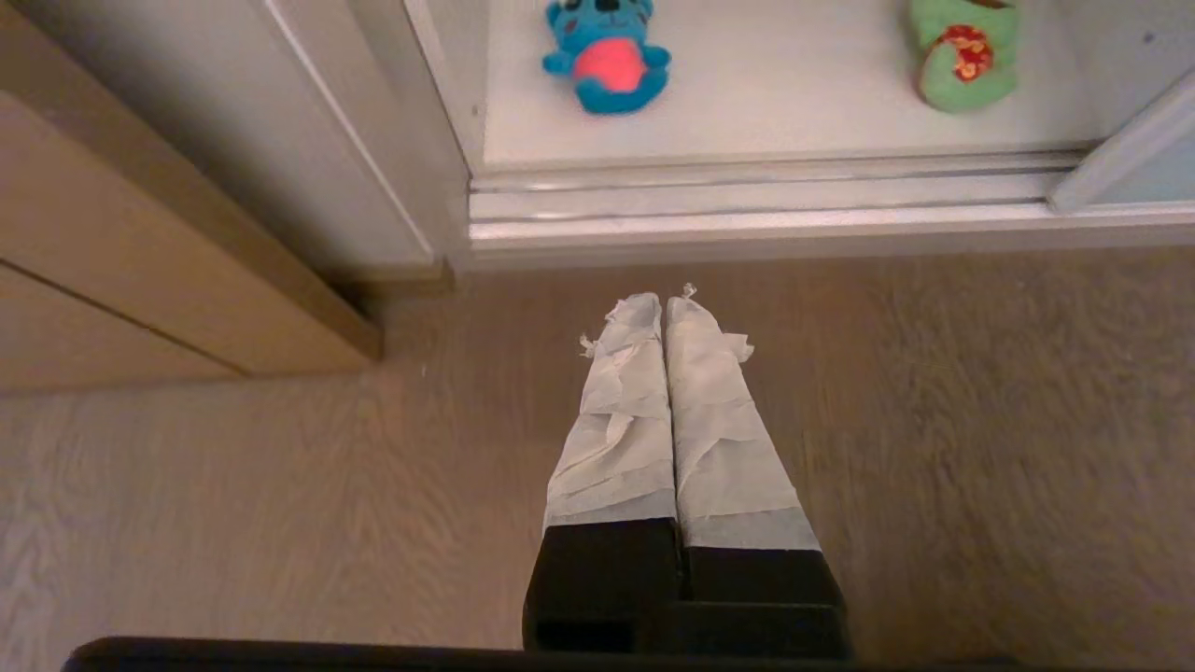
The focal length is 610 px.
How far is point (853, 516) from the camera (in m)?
0.68
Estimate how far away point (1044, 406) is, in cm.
71.3
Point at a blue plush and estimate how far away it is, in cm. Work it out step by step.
Pixel: (599, 26)
Endpoints: (544, 57), (670, 57)
Apparent span = 670 - 544 = 126 px
Physical span ≈ 15.1 cm
Depth = focal length * physical span / apparent span = 610 * 15.1 / 126 = 73.1 cm
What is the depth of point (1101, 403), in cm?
71.2
